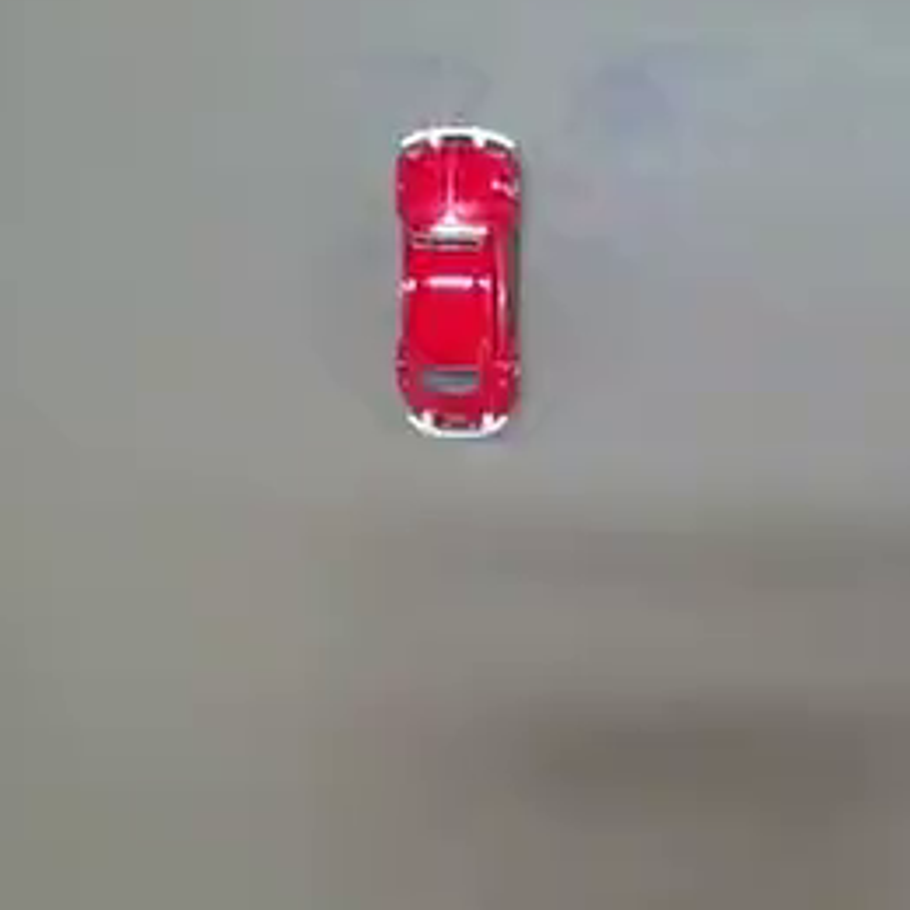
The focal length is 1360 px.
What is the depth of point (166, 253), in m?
0.528
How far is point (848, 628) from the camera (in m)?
0.551
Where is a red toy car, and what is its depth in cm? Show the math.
Pixel: (456, 183)
Endpoints: (458, 127), (458, 435)
Apparent span = 435 - 127 = 308 px
Actual span ~ 11.6 cm
Distance from the camera = focal length * actual span / apparent span = 1360 * 11.6 / 308 = 51.2 cm
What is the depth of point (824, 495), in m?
0.540
